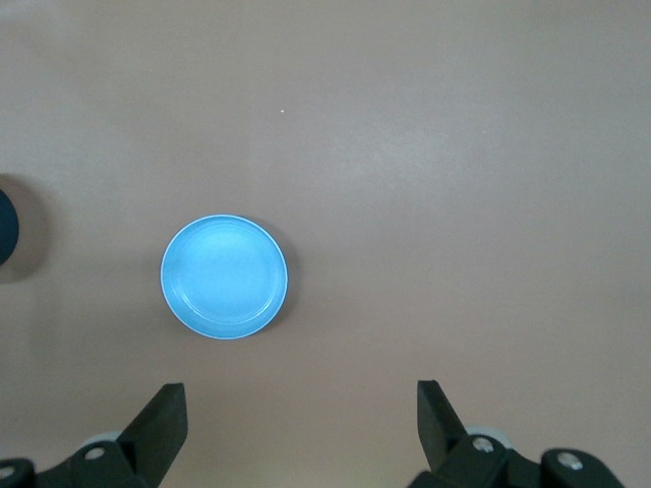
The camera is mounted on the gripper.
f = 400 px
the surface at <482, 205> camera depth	618 millimeters
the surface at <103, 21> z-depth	585 millimeters
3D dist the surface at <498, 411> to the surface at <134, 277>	644 millimeters
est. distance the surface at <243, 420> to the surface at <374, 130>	522 millimeters
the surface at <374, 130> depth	604 millimeters
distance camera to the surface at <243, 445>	667 millimeters
